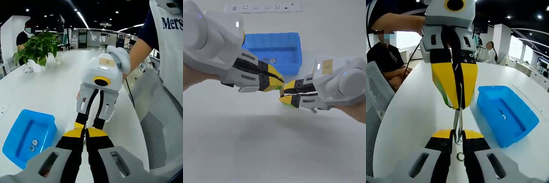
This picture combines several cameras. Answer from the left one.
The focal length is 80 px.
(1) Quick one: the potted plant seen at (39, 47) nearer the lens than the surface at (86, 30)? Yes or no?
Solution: Yes
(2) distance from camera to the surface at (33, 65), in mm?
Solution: Its depth is about 505 mm.
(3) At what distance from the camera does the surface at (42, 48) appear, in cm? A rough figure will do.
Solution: Roughly 37 cm from the viewpoint.
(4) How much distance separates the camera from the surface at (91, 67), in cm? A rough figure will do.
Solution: About 12 cm.
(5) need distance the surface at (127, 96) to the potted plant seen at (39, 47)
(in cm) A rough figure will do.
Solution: ~58 cm
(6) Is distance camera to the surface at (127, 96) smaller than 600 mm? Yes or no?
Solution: Yes
